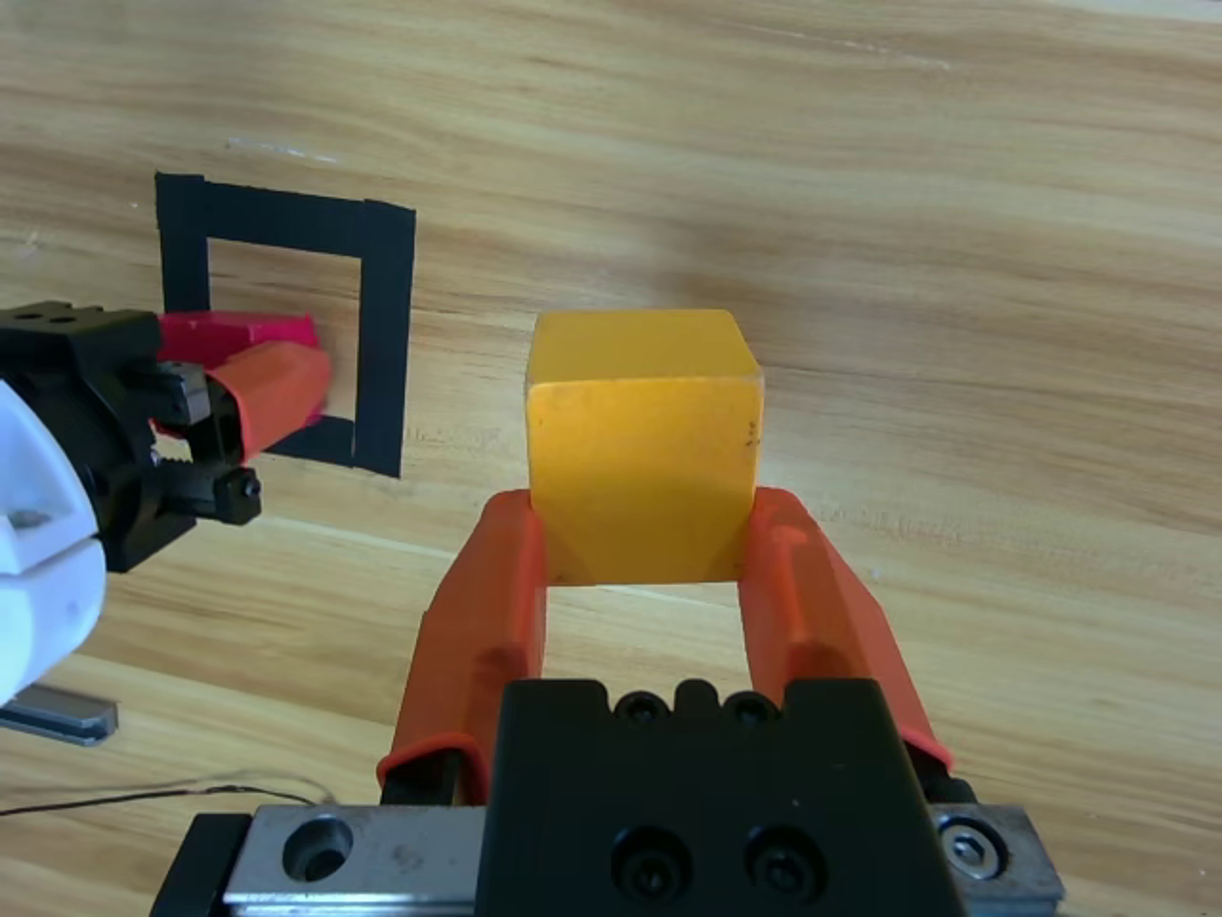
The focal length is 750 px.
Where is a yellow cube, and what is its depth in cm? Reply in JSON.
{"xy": [642, 400], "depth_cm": 12.5}
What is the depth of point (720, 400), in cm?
12.5
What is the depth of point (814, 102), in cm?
23.6
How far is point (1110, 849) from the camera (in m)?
0.300
